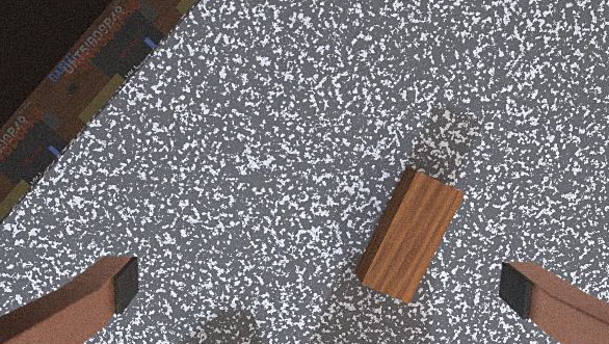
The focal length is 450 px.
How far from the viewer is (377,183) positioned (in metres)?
0.22

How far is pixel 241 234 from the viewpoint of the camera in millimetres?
218

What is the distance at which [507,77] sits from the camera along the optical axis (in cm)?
21.8

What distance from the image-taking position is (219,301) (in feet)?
0.73

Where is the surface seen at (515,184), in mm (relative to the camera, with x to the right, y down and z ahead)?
(104, 6, 226)

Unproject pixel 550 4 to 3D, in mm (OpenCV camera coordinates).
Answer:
(114, -78, 215)

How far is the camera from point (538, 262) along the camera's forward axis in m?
0.23

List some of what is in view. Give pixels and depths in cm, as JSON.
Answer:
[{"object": "block", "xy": [407, 235], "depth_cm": 20.9}]

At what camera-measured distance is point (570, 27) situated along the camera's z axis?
0.713ft

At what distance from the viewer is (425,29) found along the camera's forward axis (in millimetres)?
211

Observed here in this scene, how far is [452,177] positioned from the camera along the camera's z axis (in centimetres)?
22.3
